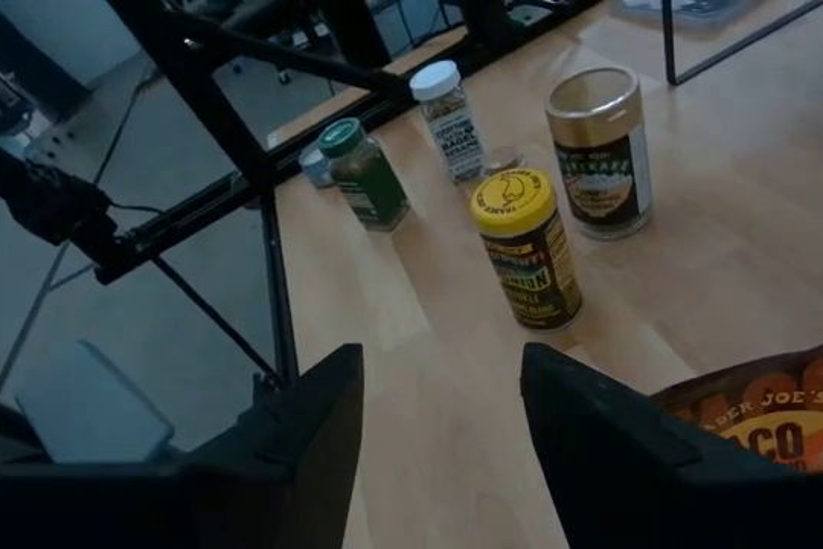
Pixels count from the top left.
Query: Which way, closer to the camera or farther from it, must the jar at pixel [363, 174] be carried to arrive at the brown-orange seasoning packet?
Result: Closer
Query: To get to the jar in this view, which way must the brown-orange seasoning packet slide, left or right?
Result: Left
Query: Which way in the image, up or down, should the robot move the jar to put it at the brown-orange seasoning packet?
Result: Down
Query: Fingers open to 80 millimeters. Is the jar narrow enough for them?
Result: Yes
